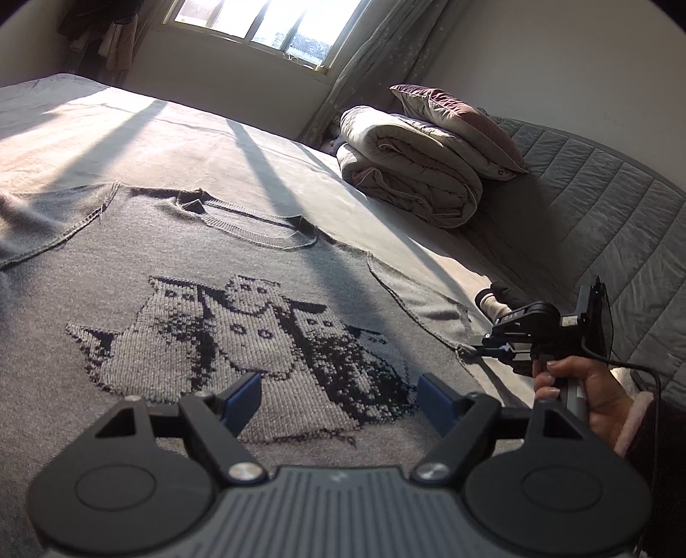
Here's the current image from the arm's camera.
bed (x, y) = (129, 129)
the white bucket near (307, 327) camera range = No white bucket visible
